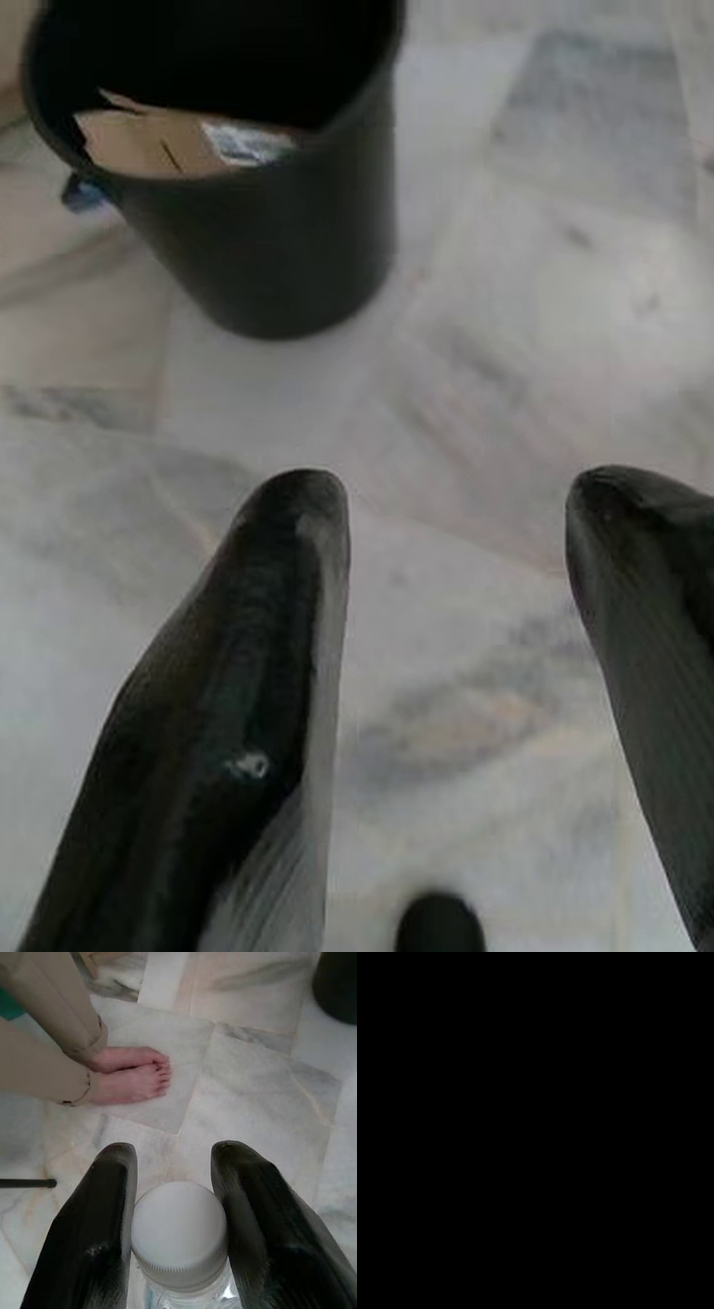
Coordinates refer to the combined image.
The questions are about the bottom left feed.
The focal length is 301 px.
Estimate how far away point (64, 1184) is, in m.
0.78
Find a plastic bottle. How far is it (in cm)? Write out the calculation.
Pixel: (180, 1237)
Edges: (134, 1254), (227, 1241)
Size in the image = sqrt((227 - 134)^2 + (1254 - 1241)^2) = 94 px
True size: about 2.4 cm
Distance from the camera = focal length * true size / size in the image = 301 * 2.4 / 94 = 7.7 cm
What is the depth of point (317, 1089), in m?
0.70
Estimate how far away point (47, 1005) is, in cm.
53.8
